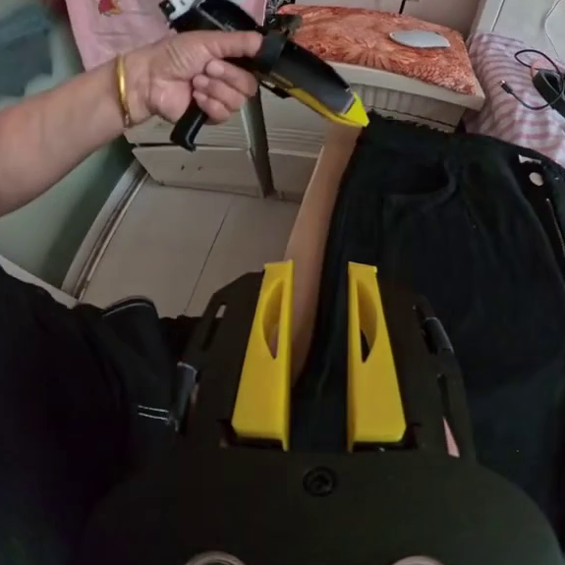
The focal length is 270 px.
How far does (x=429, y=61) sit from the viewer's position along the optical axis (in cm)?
57.5

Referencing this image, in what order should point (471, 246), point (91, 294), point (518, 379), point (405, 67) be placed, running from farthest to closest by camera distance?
point (91, 294)
point (405, 67)
point (471, 246)
point (518, 379)

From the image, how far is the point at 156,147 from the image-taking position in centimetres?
124.3

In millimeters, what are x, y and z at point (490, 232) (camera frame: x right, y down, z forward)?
(290, -68, 310)

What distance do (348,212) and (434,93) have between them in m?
0.63

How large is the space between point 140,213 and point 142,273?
42.7 cm

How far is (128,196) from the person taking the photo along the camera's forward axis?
1.65 m

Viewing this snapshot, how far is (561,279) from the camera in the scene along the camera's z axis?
257 mm

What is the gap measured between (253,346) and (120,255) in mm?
1731

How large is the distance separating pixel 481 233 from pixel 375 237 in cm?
15.6

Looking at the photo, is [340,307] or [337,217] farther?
[337,217]

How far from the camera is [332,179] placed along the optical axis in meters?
0.40

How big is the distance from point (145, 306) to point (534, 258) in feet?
1.91

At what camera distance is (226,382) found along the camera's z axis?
72 millimetres

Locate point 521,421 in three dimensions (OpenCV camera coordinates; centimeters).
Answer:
(26.6, 16.6, 21.5)

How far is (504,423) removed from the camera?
0.719ft

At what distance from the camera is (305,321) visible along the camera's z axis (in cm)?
32.3

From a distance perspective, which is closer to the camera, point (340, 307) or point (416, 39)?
point (340, 307)

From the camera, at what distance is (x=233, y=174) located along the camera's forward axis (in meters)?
1.34

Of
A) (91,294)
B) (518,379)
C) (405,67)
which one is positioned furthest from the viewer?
(91,294)

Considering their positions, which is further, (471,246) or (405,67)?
(405,67)

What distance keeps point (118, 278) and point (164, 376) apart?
4.505 feet

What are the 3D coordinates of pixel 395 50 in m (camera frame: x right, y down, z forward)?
(0.321, -0.702, 0.603)
